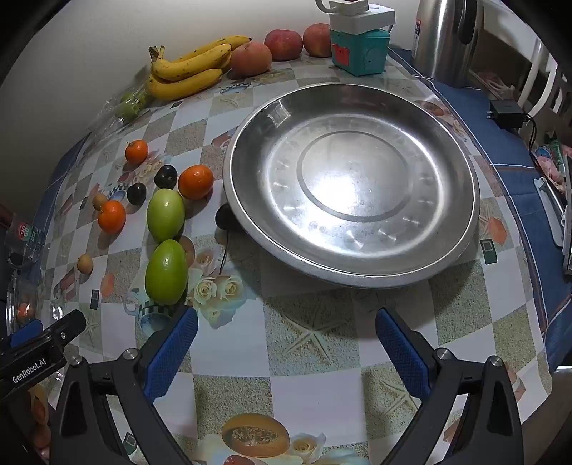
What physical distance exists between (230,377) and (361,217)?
0.553 ft

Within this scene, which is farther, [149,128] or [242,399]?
[149,128]

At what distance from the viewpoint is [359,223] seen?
0.175 meters

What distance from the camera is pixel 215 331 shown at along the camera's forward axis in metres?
0.160

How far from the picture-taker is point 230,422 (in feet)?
0.419

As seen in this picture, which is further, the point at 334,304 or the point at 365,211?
the point at 365,211

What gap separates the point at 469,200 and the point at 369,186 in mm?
96

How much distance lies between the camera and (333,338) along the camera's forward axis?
0.146m

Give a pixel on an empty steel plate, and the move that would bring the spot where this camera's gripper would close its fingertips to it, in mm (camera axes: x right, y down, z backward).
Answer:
[447, 229], offset (135, -50, -18)

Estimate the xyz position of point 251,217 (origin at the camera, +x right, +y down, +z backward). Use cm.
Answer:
(-2.4, -2.0, -15.6)

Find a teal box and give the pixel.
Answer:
[359, 54]

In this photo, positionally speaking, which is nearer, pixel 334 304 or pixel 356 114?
pixel 334 304

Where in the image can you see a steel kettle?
(447, 39)

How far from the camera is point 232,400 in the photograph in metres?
0.137

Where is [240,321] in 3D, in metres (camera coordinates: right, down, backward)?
(-0.035, 0.058, -0.161)

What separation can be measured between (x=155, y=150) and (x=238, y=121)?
0.132m

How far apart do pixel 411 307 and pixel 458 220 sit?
0.083 meters

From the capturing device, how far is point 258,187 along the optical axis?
0.191 metres

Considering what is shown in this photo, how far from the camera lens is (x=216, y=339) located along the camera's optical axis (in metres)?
0.157

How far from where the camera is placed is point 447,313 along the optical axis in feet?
0.443
